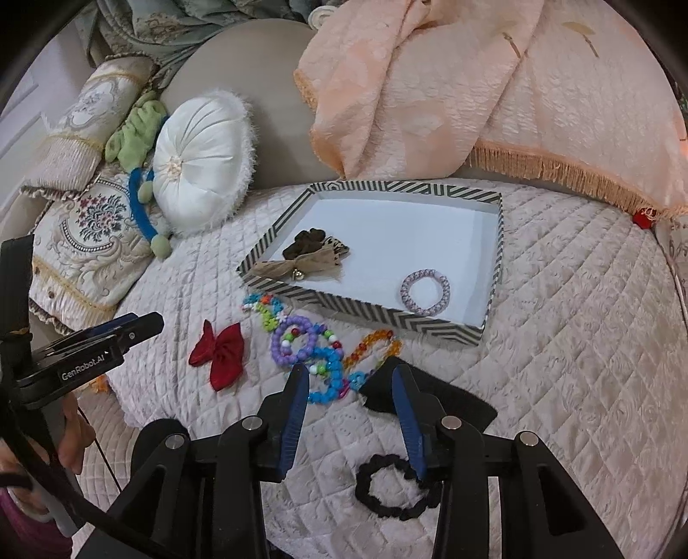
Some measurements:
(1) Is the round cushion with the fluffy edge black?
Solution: No, it's white.
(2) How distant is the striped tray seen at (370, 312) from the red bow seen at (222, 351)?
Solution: Roughly 18.2 cm.
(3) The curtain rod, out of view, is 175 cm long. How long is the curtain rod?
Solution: 175 cm.
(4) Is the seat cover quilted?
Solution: Yes, it's quilted.
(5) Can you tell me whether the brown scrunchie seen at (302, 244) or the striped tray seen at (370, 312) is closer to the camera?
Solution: Pretty sure it's the striped tray.
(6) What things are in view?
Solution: Tray, hair ties, beaded bracelets, bow, black cloth item, cushions, throw, grippers, a hand.
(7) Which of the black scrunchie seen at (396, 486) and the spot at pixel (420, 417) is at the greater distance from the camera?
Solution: I think the black scrunchie seen at (396, 486).
